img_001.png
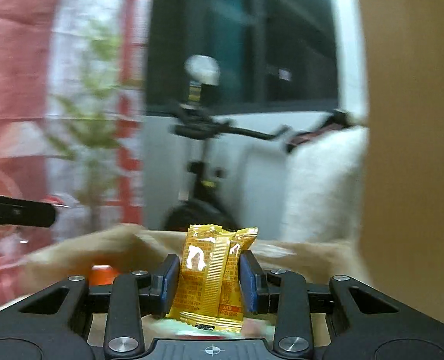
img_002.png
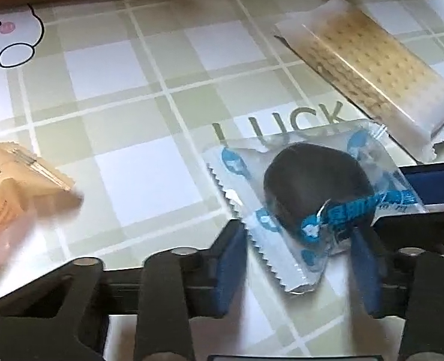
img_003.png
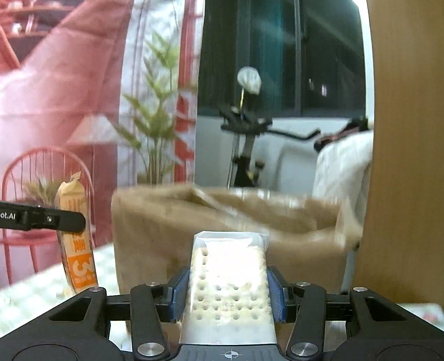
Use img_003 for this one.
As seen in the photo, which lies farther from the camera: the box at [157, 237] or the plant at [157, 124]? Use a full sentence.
In terms of distance to the camera, between the box at [157, 237] and the plant at [157, 124] the larger belongs to the plant.
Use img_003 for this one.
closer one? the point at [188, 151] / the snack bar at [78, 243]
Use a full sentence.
In the comparison between the point at [188, 151] and the snack bar at [78, 243], the closer to the camera is the snack bar at [78, 243].
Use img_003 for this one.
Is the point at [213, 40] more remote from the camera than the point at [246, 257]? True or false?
true
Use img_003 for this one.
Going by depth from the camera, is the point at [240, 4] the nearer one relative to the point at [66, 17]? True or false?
false
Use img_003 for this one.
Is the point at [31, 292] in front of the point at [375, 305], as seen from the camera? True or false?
false
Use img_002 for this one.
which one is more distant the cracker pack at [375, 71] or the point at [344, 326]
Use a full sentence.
In terms of distance to the camera, between the cracker pack at [375, 71] and the point at [344, 326] the larger belongs to the cracker pack at [375, 71].
